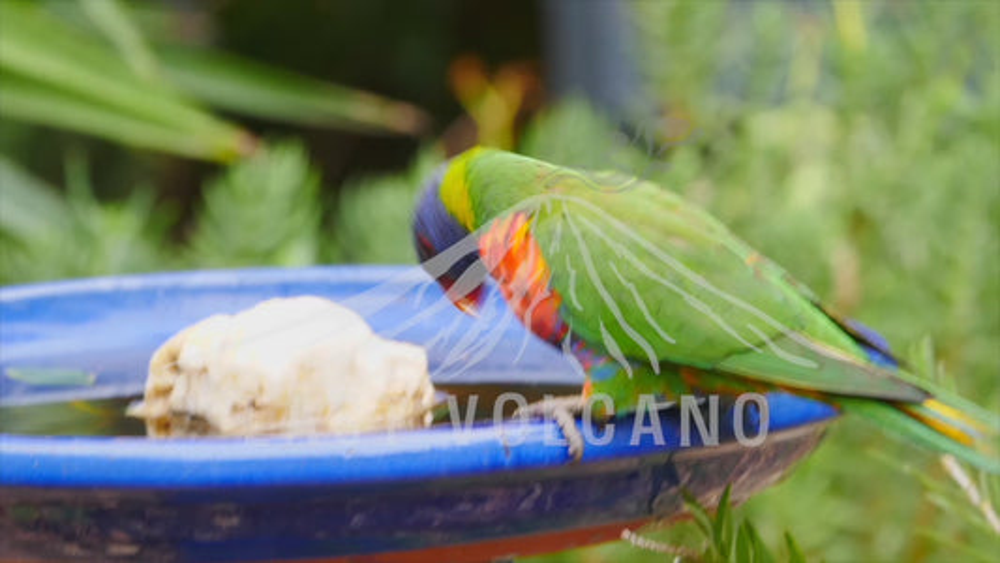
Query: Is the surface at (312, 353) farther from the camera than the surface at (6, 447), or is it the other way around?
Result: the surface at (312, 353)
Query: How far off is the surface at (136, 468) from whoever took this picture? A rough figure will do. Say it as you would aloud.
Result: six hundred ninety-seven millimetres
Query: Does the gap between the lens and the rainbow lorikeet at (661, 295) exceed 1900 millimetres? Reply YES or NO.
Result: NO
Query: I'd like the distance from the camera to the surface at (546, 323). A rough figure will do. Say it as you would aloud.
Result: eight hundred five millimetres
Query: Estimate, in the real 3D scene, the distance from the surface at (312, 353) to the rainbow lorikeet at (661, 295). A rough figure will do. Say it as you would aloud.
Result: one hundred thirty-eight millimetres
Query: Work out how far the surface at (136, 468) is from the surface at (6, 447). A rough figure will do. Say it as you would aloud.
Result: forty-four millimetres
